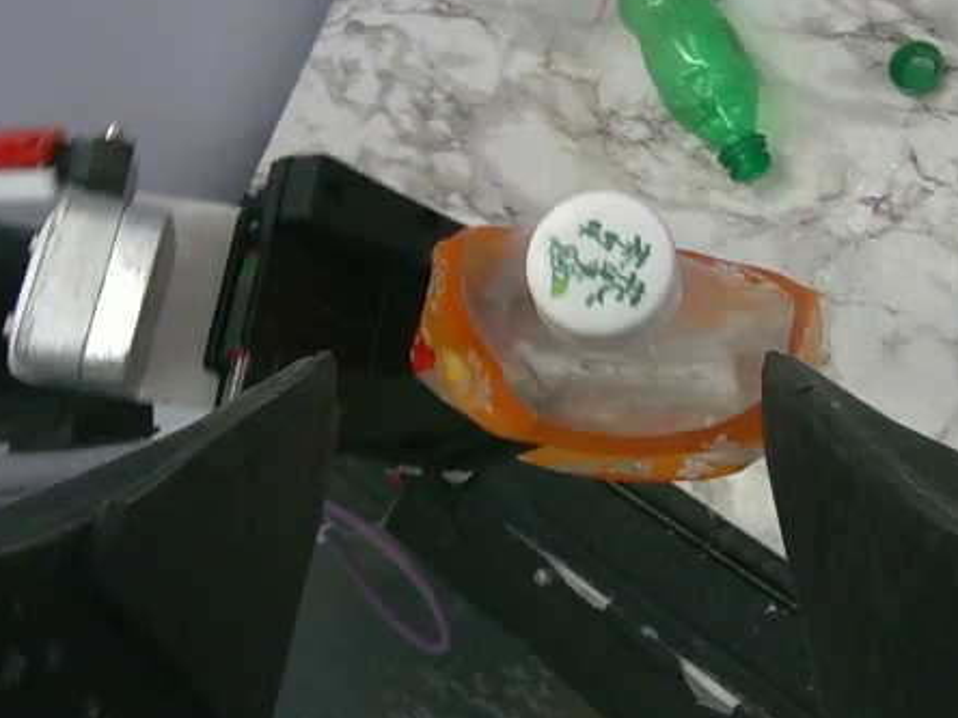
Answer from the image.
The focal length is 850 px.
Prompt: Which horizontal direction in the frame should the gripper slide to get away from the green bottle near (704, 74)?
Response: left

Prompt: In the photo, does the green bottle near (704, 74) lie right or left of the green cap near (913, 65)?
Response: left

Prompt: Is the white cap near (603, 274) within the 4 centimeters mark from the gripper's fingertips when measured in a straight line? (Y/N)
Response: Y

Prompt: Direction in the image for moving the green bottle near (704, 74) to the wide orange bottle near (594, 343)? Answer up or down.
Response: down

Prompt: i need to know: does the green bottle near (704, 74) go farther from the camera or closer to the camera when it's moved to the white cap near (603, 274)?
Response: closer

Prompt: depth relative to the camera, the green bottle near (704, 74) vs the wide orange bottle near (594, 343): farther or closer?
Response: farther

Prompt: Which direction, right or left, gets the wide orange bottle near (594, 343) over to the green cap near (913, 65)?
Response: right

